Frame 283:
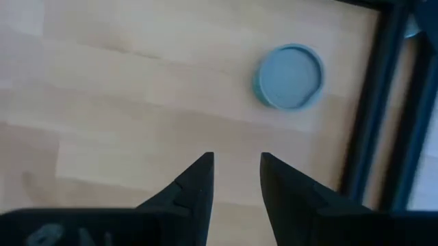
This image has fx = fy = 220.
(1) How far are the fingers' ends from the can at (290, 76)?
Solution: That's about 14.0 centimetres.
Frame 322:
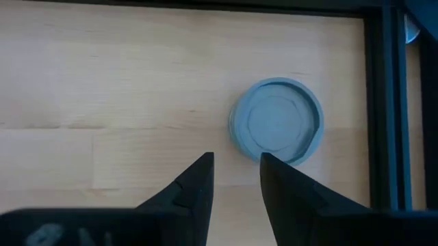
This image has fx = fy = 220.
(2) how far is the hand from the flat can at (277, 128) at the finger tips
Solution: Roughly 6.6 centimetres.
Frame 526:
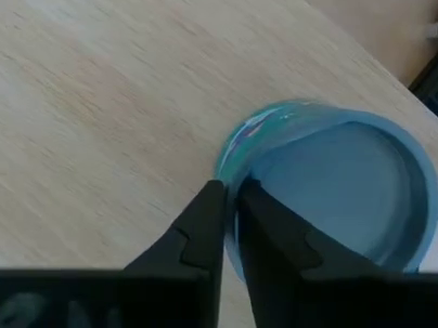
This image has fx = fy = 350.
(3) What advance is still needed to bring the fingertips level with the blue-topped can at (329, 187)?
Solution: Still 1.3 centimetres.
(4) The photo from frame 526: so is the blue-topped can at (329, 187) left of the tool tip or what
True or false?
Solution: false
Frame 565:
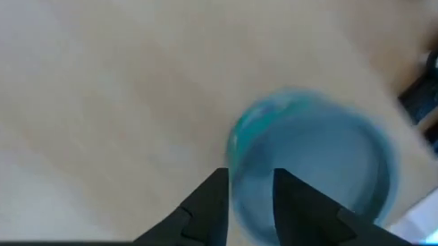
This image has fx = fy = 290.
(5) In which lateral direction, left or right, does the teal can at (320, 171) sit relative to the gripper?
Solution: It's right for the teal can at (320, 171).
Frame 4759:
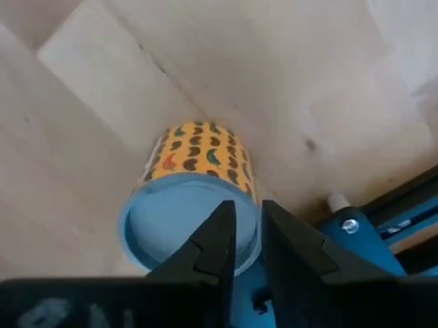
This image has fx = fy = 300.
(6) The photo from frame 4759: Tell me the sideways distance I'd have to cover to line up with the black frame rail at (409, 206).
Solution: My estimate is 9.8 centimetres to the right.
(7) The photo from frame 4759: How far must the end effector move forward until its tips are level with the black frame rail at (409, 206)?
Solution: Approximately 5.7 centimetres.
